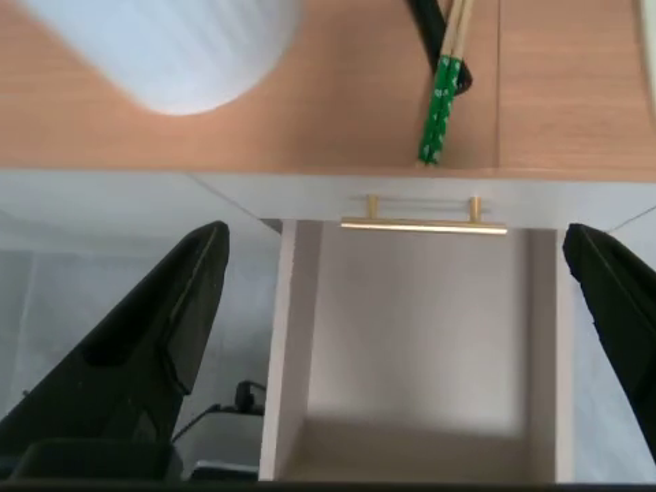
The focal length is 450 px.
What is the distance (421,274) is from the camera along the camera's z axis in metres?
0.666

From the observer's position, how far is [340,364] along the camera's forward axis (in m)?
0.678

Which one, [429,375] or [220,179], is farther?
[429,375]

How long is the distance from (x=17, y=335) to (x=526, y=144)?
4.456ft

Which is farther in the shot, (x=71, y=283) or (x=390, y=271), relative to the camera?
(x=71, y=283)

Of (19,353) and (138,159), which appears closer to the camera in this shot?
(138,159)

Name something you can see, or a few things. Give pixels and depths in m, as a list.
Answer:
- holder (185, 47): 0.256 m

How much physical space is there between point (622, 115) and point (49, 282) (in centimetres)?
136.5

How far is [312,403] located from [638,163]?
555 millimetres

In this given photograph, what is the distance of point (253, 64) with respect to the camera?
29.2 cm

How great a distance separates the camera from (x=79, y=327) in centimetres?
122.6

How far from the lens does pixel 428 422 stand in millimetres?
643

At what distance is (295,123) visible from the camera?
31.0 centimetres

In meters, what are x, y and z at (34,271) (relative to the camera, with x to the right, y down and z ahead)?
(-0.775, 0.067, 1.246)

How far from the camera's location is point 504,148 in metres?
0.278

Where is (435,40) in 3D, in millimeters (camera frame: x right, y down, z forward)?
(70, -134, 284)

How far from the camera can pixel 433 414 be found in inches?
25.27

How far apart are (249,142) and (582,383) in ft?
3.111
